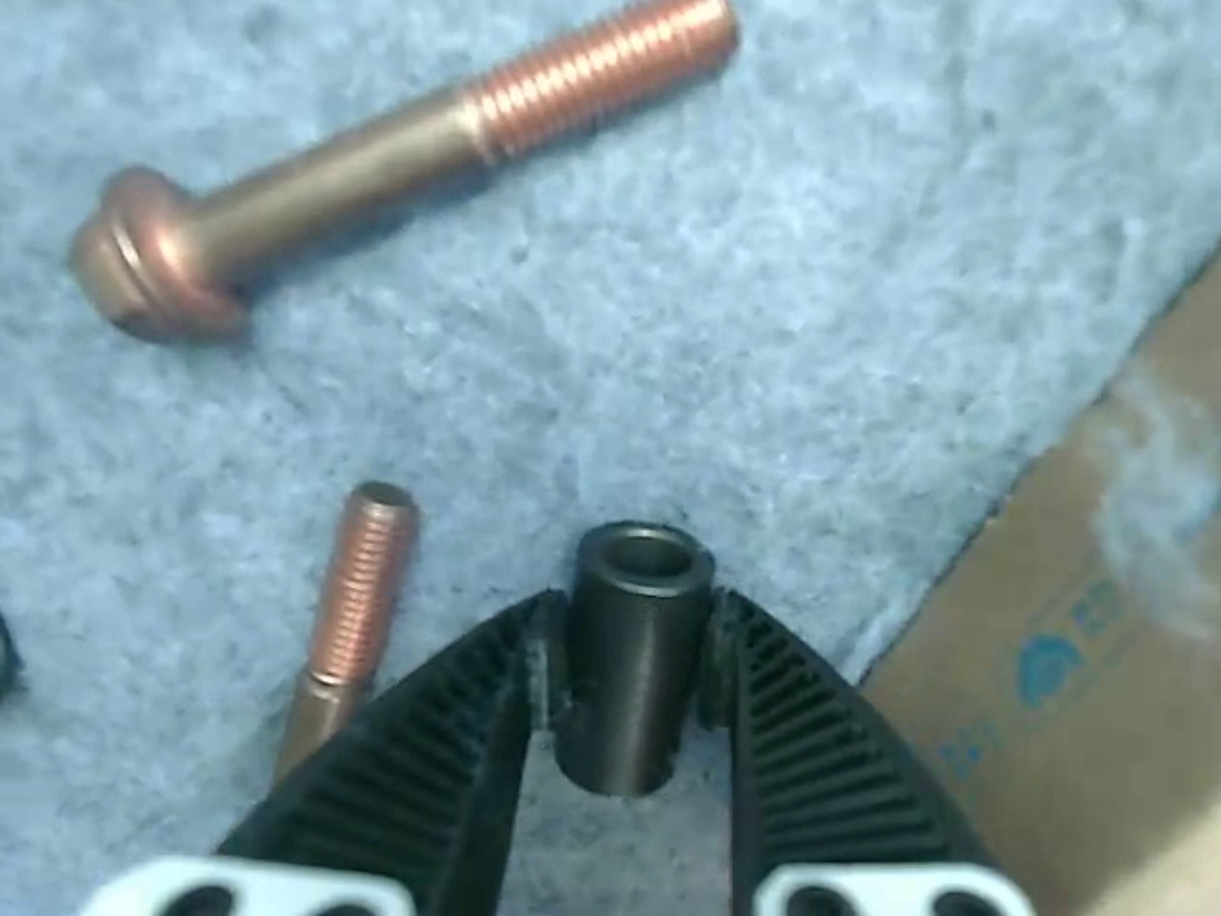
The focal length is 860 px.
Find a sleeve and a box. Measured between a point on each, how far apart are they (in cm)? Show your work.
Sleeve: pixel (632, 668), depth ≈ 11.0 cm
Box: pixel (1088, 632), depth ≈ 8.9 cm
Difference across the image ≈ 4.8 cm
Depth difference = 11.0 − 8.9 = 2.1 cm
Straight-line distance = √(difference across the image² + depth difference²) = √(4.8² + 2.1²) = 5.2 cm
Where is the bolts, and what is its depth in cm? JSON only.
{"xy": [392, 163], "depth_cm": 9.3}
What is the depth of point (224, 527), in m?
0.122
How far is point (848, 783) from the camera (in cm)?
8.9
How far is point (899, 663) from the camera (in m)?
0.118
